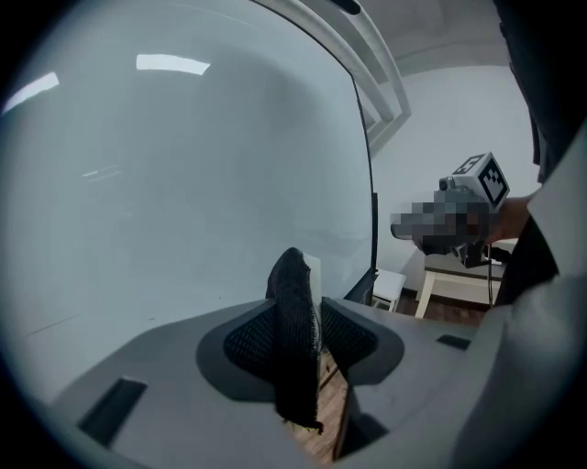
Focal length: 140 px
At which pixel can you see a whiteboard, and how far away, in metres? Answer: (183,182), 0.114 m
Please report how much more distance separates the camera from point (244,220) than from point (313,300). Answer: about 0.071 m
